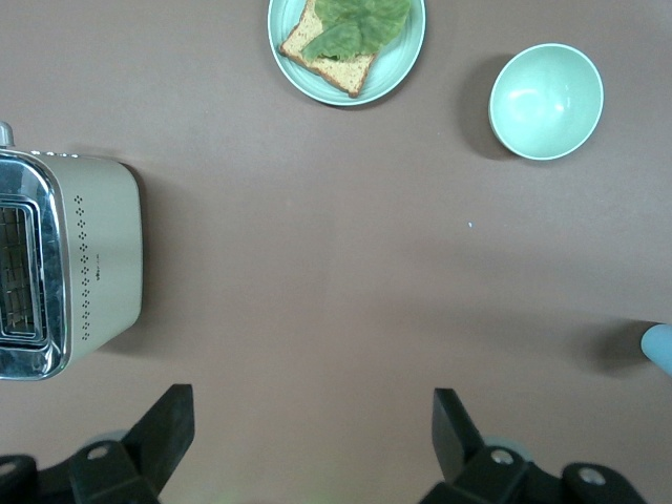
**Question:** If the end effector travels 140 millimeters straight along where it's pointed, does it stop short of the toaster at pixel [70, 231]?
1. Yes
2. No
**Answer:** 1

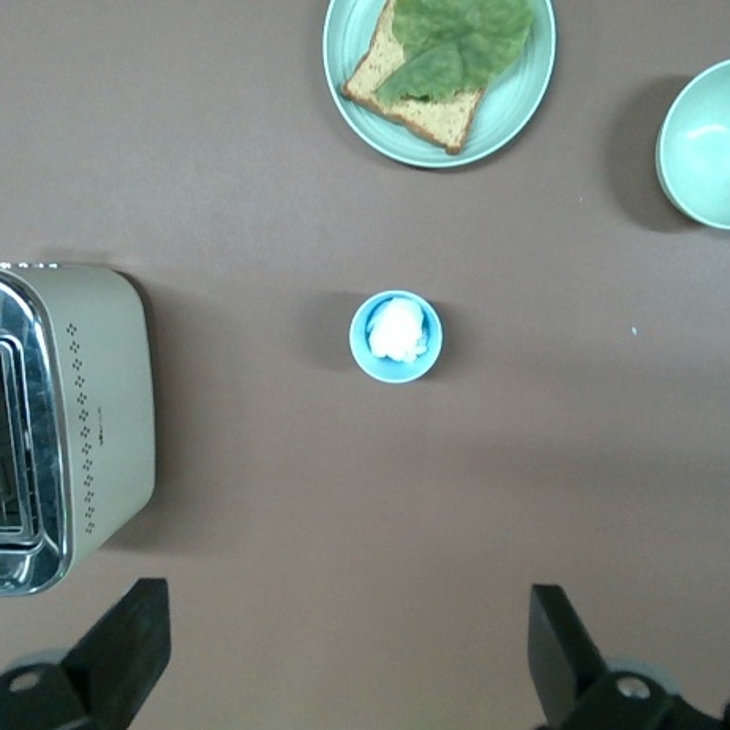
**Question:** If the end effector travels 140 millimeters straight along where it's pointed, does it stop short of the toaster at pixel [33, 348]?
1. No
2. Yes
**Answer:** 2

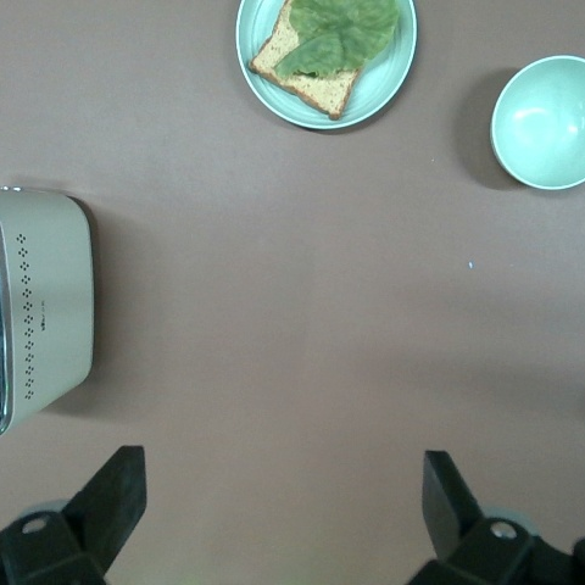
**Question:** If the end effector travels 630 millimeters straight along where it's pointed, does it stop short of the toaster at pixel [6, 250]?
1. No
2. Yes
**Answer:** 1

